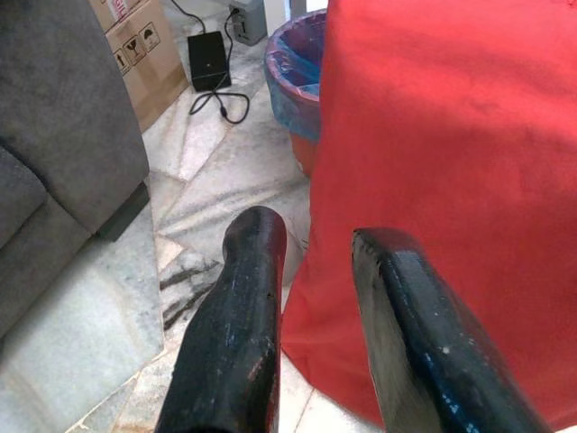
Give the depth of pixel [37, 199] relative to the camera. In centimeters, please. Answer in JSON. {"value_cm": 51.4}
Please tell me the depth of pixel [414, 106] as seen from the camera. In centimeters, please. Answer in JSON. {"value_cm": 24.0}
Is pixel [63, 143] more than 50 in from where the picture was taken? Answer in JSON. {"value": false}
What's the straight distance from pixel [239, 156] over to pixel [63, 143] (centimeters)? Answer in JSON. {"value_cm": 37.7}
